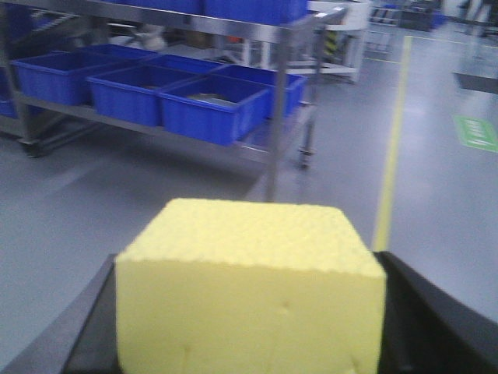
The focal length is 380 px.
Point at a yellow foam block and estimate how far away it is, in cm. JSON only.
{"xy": [250, 288], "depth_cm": 7.7}
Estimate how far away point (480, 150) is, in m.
2.727
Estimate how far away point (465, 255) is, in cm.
170.2
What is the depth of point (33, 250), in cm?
157.6
